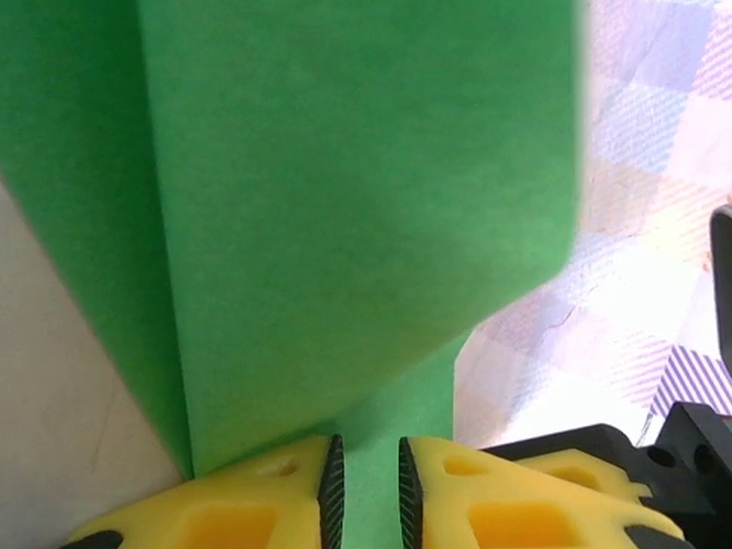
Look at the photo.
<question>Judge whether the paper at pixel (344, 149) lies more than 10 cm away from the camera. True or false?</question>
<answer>false</answer>
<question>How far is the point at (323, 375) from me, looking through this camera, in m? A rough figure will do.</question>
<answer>About 0.08 m from the camera.</answer>
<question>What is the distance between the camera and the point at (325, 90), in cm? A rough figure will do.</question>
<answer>6 cm.</answer>
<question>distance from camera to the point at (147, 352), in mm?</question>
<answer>I'd say 66 mm.</answer>
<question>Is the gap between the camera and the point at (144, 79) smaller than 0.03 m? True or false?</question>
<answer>false</answer>
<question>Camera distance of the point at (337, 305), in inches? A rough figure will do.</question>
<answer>Maybe 3 in.</answer>
